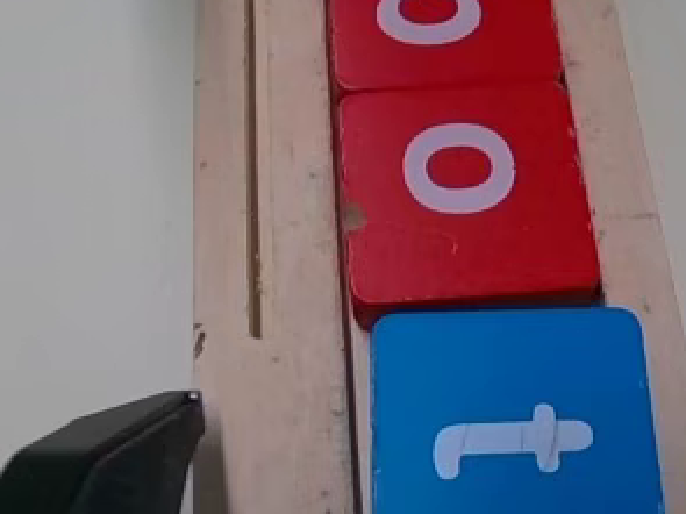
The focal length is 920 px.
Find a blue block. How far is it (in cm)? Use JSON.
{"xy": [517, 454], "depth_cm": 10.5}
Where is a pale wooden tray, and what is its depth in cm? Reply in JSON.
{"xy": [280, 343], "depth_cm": 11.8}
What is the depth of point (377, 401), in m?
0.110
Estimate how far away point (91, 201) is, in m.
0.134
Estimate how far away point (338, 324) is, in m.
0.119
